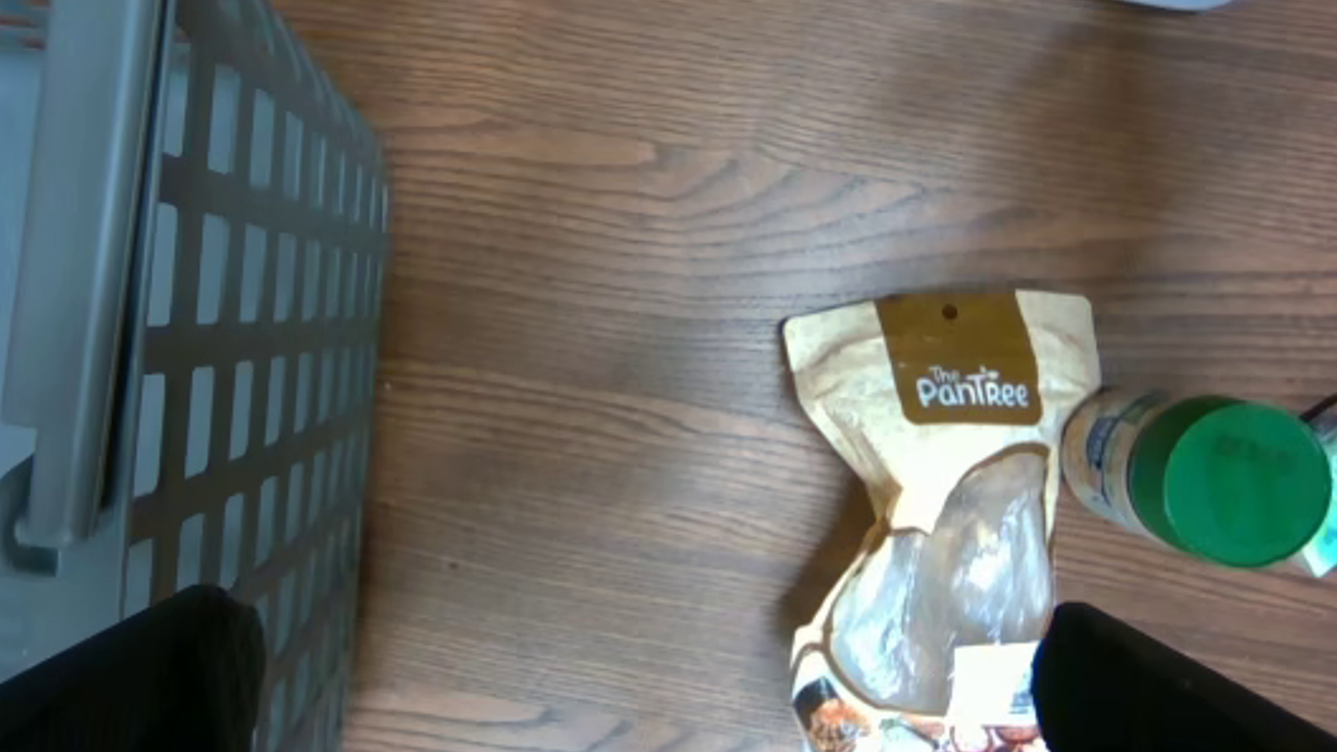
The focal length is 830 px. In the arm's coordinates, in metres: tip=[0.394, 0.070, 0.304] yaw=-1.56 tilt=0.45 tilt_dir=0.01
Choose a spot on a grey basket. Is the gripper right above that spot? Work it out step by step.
Grey basket: at (107, 181)
Spot straight below the gripper: (638, 409)
Gap right in the image ≈ -0.084 m
Gap up in the image ≈ 0.059 m
Image right, in the arm's axes = (cos(yaw), sin(yaw)) = (cos(-1.56), sin(-1.56)) = (0.011, -1.000)
Image up, in the arm's axes = (-sin(yaw), cos(yaw)) = (1.000, 0.011)
Move = gap right × image right + gap up × image up = -0.084 × (0.011, -1.000) + 0.059 × (1.000, 0.011) = (0.058, 0.085) m
Target = tip + move = (0.394, 0.070) + (0.058, 0.085) = (0.452, 0.155) m
Distance to move = √(0.058² + 0.085²) = 0.103 m
Lined up (within 0.02 m)? 0.103 ≥ 0.02, so no
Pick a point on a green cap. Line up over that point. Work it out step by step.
Green cap: at (1231, 467)
Spot straight below the gripper: (638, 409)
Gap right in the image ≈ 0.233 m
Gap up in the image ≈ -0.015 m
Image right, in the arm's axes = (cos(yaw), sin(yaw)) = (cos(-1.56), sin(-1.56)) = (0.011, -1.000)
Image up, in the arm's axes = (-sin(yaw), cos(yaw)) = (1.000, 0.011)
Move = gap right × image right + gap up × image up = 0.233 × (0.011, -1.000) + (-0.015) × (1.000, 0.011) = (-0.012, -0.233) m
Target = tip + move = (0.394, 0.070) + (-0.012, -0.233) = (0.382, -0.163) m
Distance to move = √((-0.012)² + (-0.233)²) = 0.233 m
Lined up to begin with (within 0.02 m)? 0.233 ≥ 0.02, so no
